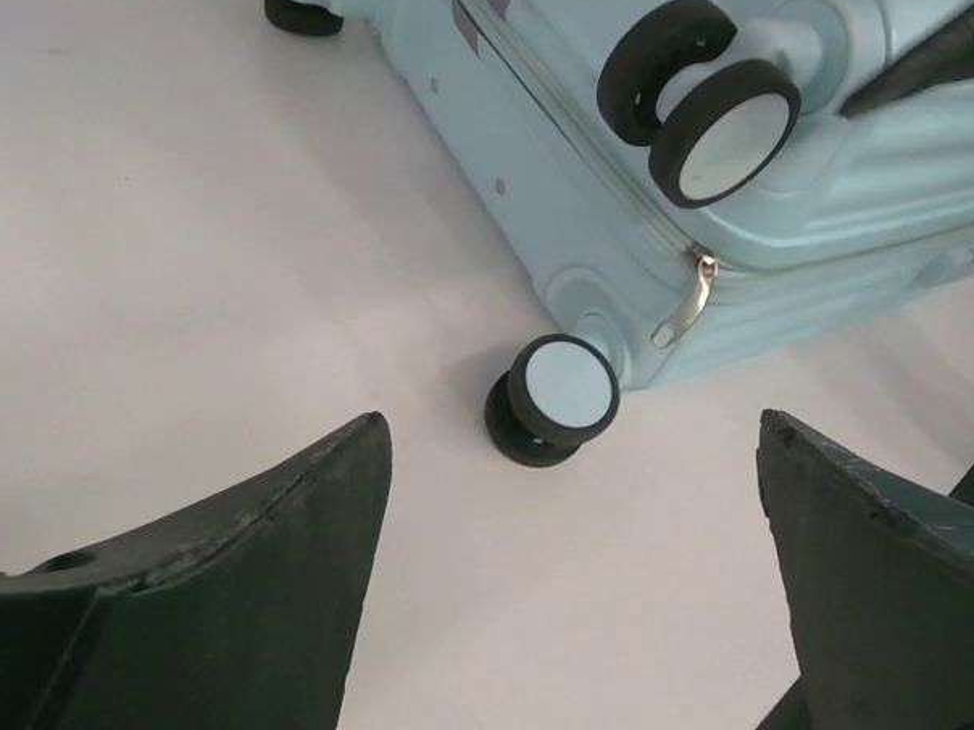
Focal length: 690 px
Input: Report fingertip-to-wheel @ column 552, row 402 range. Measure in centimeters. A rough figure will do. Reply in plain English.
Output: About 17 cm from the wheel @ column 552, row 402.
